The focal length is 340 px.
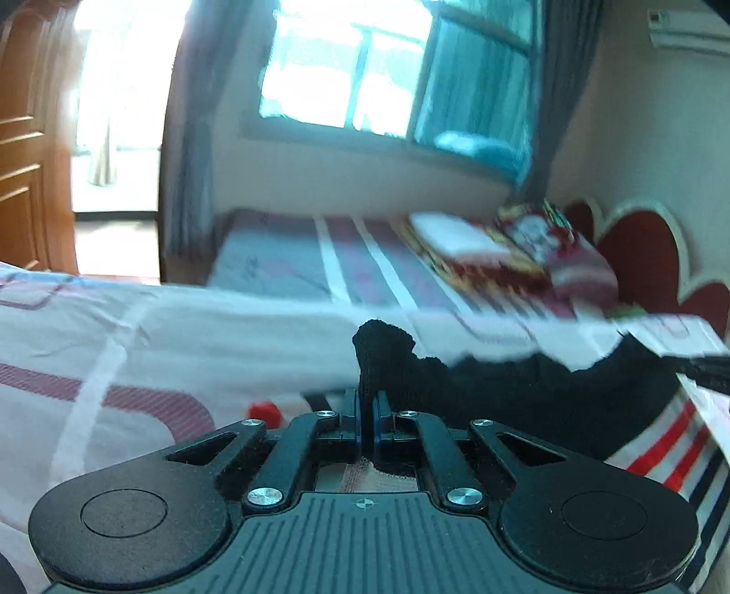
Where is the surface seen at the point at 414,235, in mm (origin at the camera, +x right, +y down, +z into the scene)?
(220, -365, 1494)

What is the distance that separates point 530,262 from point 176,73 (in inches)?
70.88

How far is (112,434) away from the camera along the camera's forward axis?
0.151m

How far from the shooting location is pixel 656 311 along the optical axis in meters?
1.253

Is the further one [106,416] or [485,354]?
[485,354]

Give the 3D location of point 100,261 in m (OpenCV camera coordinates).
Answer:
(-1.907, -0.396, 1.871)

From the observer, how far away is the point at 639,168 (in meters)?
1.340

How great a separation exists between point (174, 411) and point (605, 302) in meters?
1.749

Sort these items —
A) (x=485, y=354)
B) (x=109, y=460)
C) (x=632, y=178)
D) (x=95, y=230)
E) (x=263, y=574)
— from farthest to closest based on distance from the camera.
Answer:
(x=95, y=230), (x=632, y=178), (x=485, y=354), (x=109, y=460), (x=263, y=574)

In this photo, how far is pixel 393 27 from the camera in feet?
4.381

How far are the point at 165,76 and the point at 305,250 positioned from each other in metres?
2.727

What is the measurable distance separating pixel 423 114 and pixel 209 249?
1.319m

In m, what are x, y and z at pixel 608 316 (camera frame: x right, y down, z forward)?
(1.162, 0.000, 1.333)

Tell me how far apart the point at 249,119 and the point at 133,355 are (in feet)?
5.170

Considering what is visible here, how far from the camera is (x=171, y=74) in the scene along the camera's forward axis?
42.09 inches

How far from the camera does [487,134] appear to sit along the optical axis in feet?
5.825

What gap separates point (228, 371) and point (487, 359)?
0.220m

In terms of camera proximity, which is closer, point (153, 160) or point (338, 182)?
point (338, 182)

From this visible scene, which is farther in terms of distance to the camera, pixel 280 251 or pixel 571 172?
pixel 571 172

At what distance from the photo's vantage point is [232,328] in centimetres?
26.5

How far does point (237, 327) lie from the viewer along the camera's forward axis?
0.881ft

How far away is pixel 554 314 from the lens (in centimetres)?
121.8

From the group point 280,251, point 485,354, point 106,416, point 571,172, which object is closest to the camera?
point 106,416
